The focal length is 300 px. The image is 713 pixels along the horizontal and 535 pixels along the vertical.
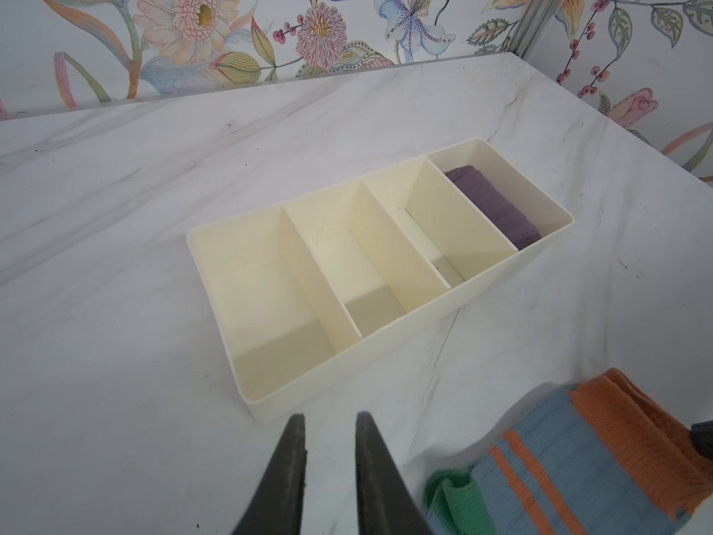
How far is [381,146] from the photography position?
39.6 cm

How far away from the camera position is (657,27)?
1.703 feet

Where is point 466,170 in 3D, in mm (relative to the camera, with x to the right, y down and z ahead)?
(104, -88, 295)

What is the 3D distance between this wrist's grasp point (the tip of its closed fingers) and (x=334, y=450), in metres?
0.129

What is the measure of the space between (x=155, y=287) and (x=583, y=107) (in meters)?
0.696

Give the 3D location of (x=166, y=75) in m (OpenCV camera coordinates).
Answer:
(-0.270, -0.255, 0.396)

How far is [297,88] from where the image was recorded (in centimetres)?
43.7

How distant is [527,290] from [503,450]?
147 millimetres

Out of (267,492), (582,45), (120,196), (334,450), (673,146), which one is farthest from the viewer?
(582,45)

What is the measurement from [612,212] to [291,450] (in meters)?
0.480

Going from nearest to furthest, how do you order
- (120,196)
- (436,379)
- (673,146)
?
1. (436,379)
2. (120,196)
3. (673,146)

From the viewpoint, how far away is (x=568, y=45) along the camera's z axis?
62.2cm

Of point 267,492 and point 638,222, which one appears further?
point 638,222

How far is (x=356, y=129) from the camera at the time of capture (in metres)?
0.408

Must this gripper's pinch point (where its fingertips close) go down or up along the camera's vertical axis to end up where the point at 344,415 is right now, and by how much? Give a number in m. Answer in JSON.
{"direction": "down", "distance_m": 0.050}

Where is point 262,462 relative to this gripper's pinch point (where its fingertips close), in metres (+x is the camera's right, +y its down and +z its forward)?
(-0.053, 0.070, 0.098)

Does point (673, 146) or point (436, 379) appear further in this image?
point (673, 146)

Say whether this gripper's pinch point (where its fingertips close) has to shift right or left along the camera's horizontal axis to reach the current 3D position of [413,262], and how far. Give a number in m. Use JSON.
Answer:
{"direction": "right", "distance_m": 0.051}

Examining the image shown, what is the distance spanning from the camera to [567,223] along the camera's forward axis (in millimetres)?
272

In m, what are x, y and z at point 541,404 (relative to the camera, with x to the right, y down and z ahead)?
(0.142, 0.099, 0.247)

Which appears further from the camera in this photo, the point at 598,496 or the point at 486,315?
the point at 486,315

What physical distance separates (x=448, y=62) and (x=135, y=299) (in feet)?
2.030

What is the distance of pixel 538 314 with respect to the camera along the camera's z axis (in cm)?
29.7

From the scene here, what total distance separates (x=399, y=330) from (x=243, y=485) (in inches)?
5.29

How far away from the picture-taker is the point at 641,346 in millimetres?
300

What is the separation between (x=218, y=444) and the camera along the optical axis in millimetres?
192

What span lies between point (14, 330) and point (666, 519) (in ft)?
1.554
